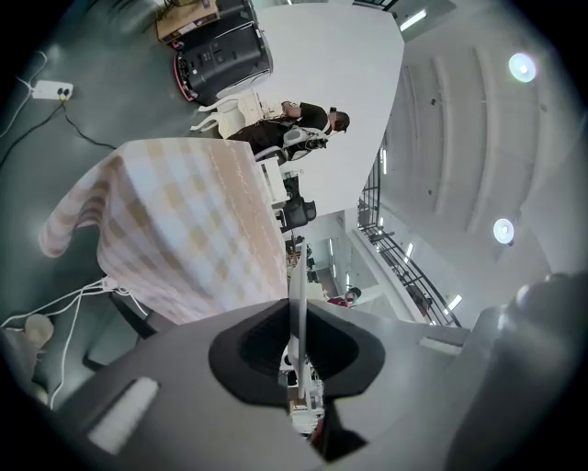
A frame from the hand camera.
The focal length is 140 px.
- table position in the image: (183, 229)
